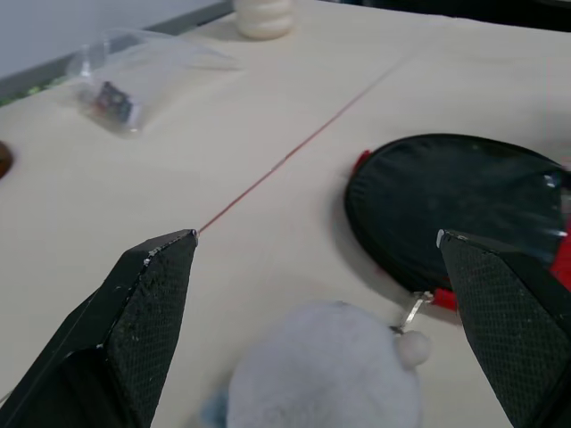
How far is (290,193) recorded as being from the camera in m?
0.292

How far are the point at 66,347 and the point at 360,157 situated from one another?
0.924 ft

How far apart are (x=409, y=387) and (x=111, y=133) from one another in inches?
14.80

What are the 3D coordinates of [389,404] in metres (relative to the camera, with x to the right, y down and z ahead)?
(0.040, 0.072, 0.132)

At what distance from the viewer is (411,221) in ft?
0.829

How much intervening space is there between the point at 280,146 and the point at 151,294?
287 mm

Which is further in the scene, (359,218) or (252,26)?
(252,26)

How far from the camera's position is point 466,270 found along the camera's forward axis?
87 mm

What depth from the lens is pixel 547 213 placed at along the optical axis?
250 millimetres

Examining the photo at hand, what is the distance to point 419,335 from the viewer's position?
0.148m

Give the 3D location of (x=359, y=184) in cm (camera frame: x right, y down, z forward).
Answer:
(6.0, -2.6, 28.1)

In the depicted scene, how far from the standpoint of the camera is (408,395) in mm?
137

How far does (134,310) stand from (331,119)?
1.130 feet

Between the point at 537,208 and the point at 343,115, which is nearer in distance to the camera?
the point at 537,208

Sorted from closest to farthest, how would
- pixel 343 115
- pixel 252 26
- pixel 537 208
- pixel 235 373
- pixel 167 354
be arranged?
1. pixel 167 354
2. pixel 235 373
3. pixel 537 208
4. pixel 343 115
5. pixel 252 26

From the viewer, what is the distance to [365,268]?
235mm

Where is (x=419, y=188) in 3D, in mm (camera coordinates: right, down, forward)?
(108, -22, 278)

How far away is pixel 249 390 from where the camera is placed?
5.74 inches

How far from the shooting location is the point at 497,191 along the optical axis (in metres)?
0.271

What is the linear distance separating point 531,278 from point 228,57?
0.527 metres

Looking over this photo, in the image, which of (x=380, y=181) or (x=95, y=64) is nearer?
(x=380, y=181)

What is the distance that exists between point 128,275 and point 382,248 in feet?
0.634

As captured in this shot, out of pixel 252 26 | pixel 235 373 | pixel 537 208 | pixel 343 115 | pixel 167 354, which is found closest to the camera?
pixel 167 354
